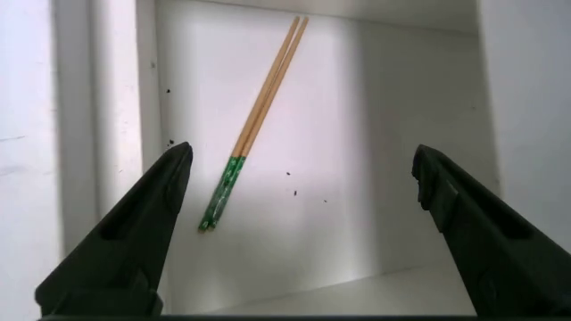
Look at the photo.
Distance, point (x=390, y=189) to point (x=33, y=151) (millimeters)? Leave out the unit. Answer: 284
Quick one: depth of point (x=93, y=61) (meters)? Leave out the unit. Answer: 0.115
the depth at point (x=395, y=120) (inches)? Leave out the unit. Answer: 11.8
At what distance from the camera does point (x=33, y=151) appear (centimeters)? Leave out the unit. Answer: 8.3
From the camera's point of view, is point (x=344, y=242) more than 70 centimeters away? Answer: No
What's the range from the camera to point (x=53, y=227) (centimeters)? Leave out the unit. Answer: 8.3
